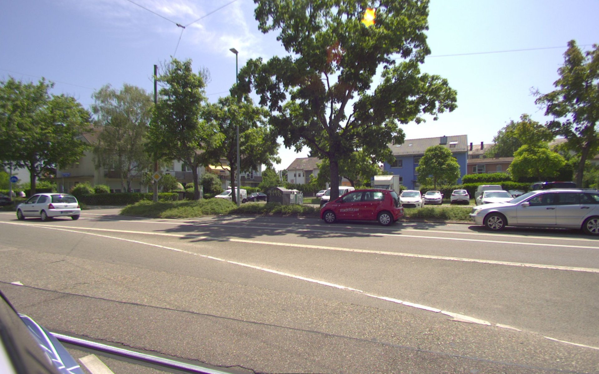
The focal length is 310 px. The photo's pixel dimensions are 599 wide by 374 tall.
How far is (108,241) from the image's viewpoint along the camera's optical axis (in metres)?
9.37

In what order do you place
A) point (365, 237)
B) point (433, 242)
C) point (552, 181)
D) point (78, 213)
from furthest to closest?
point (552, 181) > point (78, 213) > point (365, 237) > point (433, 242)

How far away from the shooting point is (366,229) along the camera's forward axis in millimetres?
12544

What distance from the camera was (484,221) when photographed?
10949mm

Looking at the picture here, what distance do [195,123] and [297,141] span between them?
949 centimetres

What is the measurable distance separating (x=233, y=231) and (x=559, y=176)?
41.0m

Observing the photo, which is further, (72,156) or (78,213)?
(72,156)

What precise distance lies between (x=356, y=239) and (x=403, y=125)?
1277cm

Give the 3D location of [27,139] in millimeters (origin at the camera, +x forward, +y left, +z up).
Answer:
(25824, 22183, 3719)

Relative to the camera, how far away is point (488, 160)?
70.0 meters

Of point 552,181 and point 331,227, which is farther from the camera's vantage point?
point 552,181

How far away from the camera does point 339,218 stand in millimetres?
13339

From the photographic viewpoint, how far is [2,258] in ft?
23.5

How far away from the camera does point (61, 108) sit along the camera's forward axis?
3138 centimetres

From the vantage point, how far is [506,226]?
1069 centimetres

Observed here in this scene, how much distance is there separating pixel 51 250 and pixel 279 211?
11.0m

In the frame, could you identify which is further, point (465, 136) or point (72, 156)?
point (465, 136)

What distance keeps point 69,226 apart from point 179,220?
5229 mm

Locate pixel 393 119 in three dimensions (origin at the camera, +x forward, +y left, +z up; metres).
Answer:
(20.88, -6.63, 4.31)

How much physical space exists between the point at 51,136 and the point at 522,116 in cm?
3423

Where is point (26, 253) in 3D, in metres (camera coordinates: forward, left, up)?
(7.68, 6.63, -1.62)

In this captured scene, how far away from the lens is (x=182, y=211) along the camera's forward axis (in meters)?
18.8

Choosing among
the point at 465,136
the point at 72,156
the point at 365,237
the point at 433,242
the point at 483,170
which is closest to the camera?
the point at 433,242
